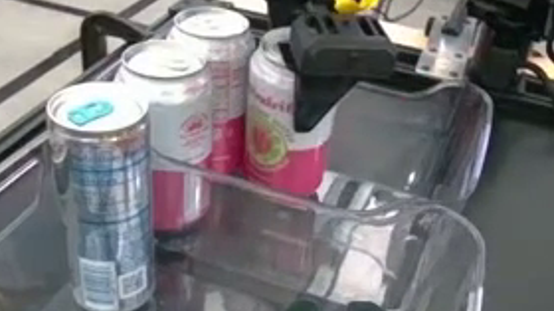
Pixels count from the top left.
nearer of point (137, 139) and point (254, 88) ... point (137, 139)
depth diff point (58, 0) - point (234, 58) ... 288.0 centimeters
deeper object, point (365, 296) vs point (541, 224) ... point (541, 224)
